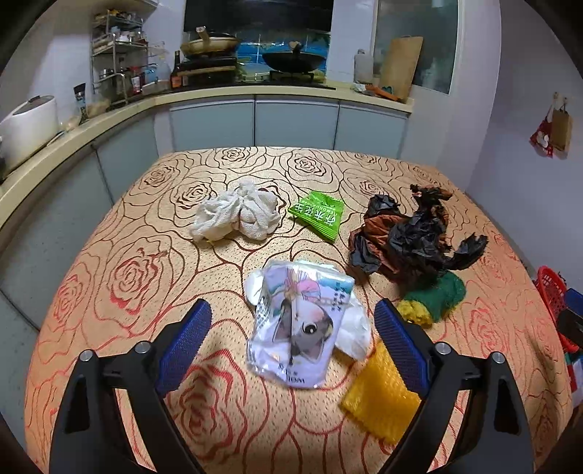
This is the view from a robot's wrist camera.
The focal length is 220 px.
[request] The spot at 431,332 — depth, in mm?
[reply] 157 mm.
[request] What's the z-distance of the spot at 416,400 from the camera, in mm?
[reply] 99 mm.
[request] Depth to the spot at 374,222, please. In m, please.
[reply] 0.199 m.
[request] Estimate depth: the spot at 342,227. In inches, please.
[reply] 10.0 in.
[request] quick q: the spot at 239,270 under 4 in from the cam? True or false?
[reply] False.
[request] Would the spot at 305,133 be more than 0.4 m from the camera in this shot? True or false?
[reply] True.
